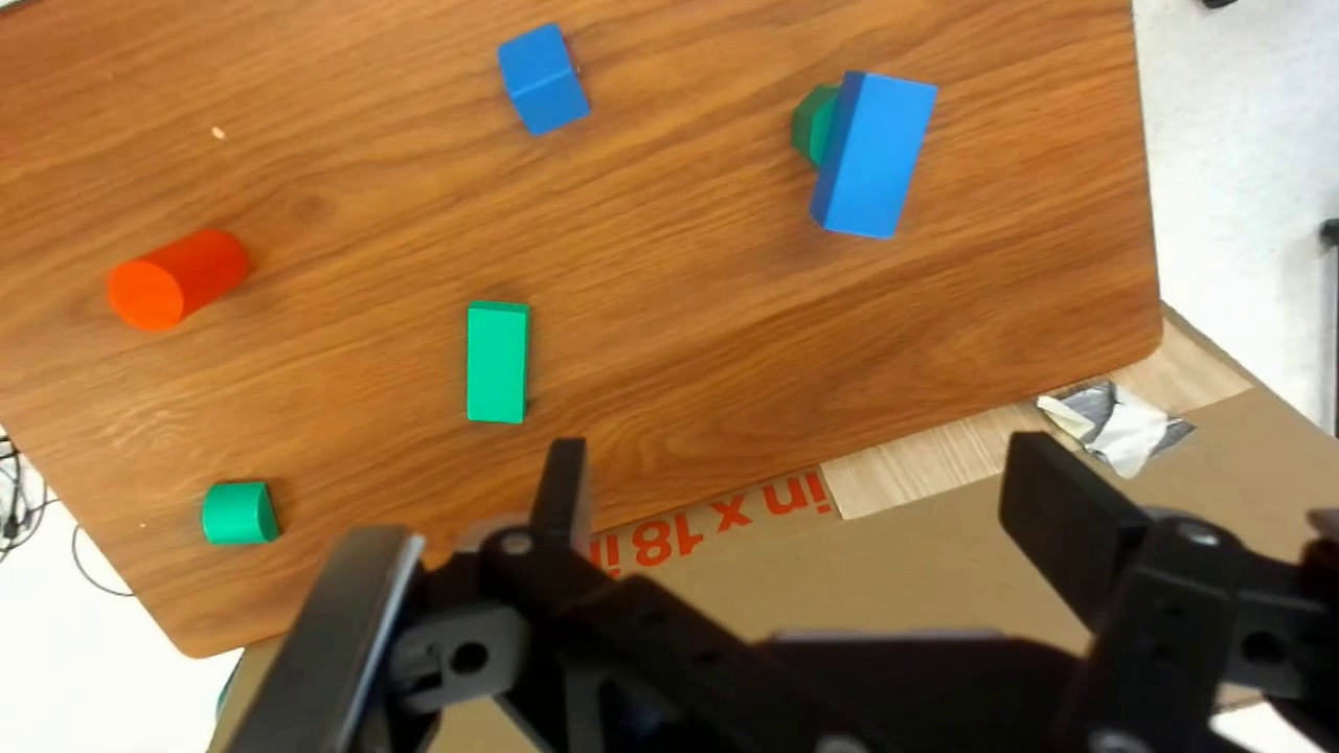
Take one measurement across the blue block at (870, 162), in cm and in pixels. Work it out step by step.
Physical span ≈ 5.8 cm
Edges: (852, 234), (892, 77)
Span in pixels = √((892 - 852)² + (234 - 77)²) = 162 px
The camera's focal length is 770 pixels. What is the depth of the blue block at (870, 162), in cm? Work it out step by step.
Distance = focal length · physical span / span in pixels = 770 · 5.8 / 162 = 27.6 cm
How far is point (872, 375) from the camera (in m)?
0.405
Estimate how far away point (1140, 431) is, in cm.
39.1
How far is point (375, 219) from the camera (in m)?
0.365
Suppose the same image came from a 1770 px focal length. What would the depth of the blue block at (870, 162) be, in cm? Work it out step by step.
Distance = focal length · physical span / span in pixels = 1770 · 5.8 / 162 = 63.4 cm
